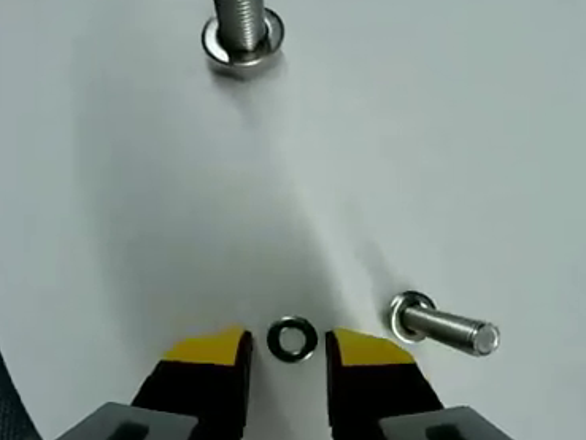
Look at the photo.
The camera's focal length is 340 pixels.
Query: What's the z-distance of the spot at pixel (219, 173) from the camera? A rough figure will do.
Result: 5 inches
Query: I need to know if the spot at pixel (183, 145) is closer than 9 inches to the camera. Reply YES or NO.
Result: YES
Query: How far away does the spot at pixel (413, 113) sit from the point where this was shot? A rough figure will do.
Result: 6 inches
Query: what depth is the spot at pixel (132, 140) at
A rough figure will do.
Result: 5 inches
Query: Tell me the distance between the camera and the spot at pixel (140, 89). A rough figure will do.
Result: 5 inches
